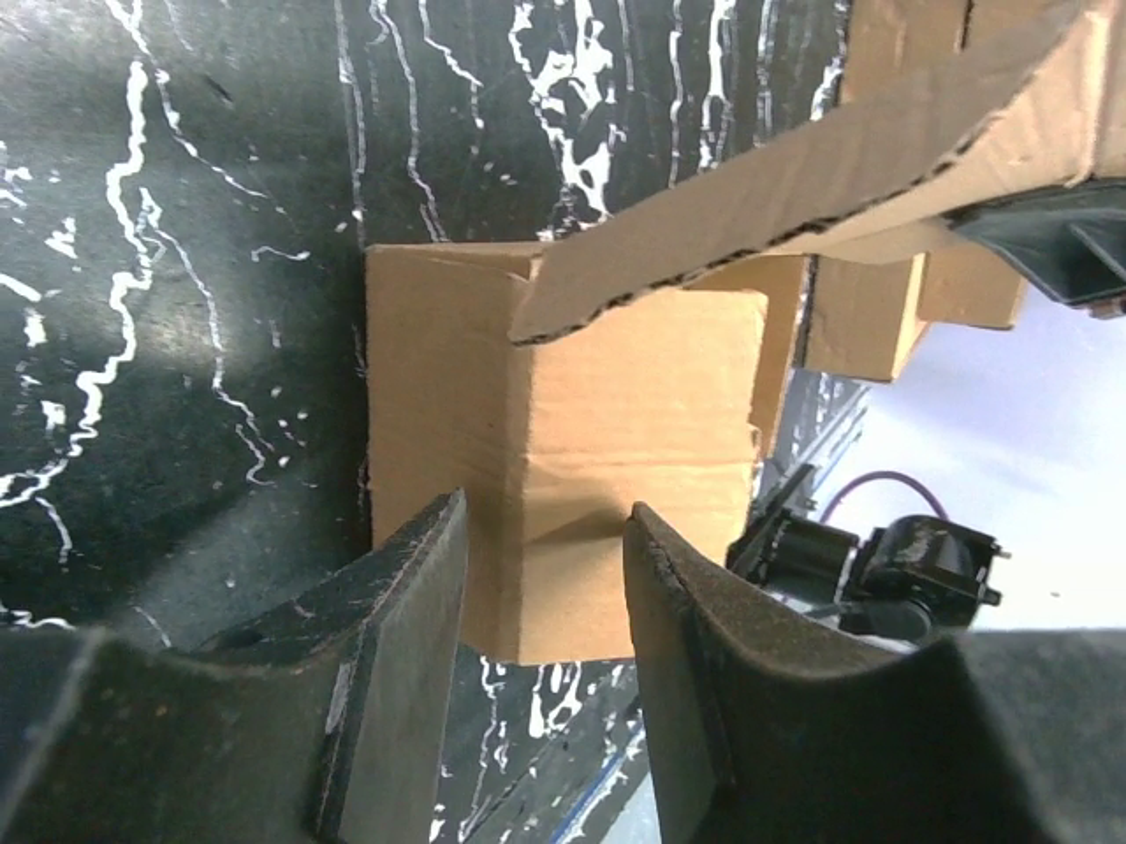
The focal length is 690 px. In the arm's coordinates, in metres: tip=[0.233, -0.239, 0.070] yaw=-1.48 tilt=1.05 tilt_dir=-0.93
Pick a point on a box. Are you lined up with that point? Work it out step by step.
Box: pixel (599, 424)
Going straight down, the gripper lands at: (541, 514)
Offset right in the picture ~ 0.006 m
Offset up in the picture ~ 0.022 m
Picture right, in the arm's axes = (cos(yaw), sin(yaw)) = (cos(-1.48), sin(-1.48)) = (0.091, -0.996)
Picture up, in the arm's axes = (-sin(yaw), cos(yaw)) = (0.996, 0.091)
Move = offset right * picture right + offset up * picture up = 0.006 * (0.091, -0.996) + 0.022 * (0.996, 0.091) = (0.022, -0.004) m
Goal = tip + move = (0.233, -0.239) + (0.022, -0.004) = (0.255, -0.243) m
Length of the move = sqrt(0.022**2 + (-0.004)**2) = 0.022 m
Lined up (within 0.02 m)? 0.022 >= 0.02, so no
